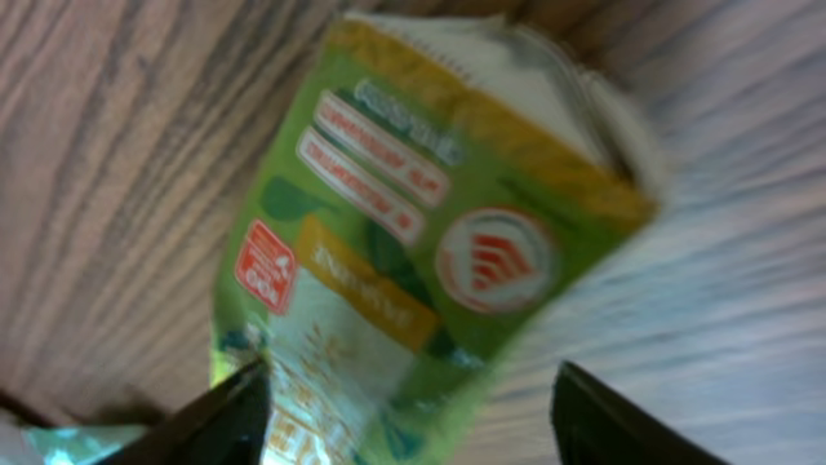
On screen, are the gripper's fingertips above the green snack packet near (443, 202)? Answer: no
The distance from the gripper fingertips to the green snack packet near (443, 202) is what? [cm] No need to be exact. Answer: 5 centimetres
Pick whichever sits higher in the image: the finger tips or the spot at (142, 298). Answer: the spot at (142, 298)
